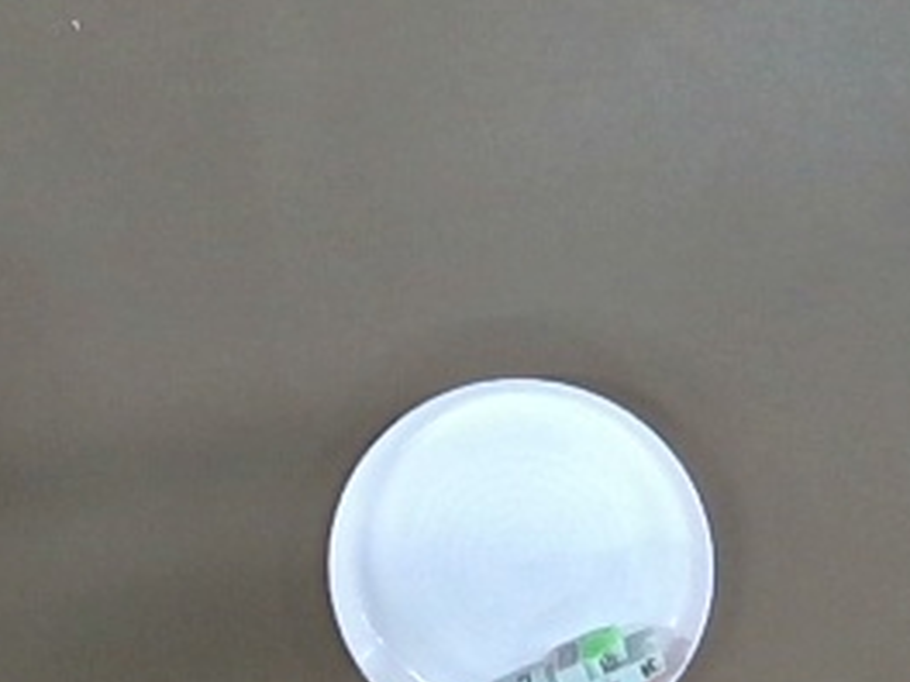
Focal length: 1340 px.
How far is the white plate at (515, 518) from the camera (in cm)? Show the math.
Real size ≈ 18.3 cm
Edge pixels: (332, 568), (711, 568)
Size in pixels = 711 - 332 = 379 px
Distance from the camera = focal length × real size / size in pixels = 1340 × 18.3 / 379 = 64.7 cm
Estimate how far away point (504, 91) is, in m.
0.639
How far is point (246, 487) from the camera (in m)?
0.657
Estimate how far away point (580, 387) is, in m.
0.647
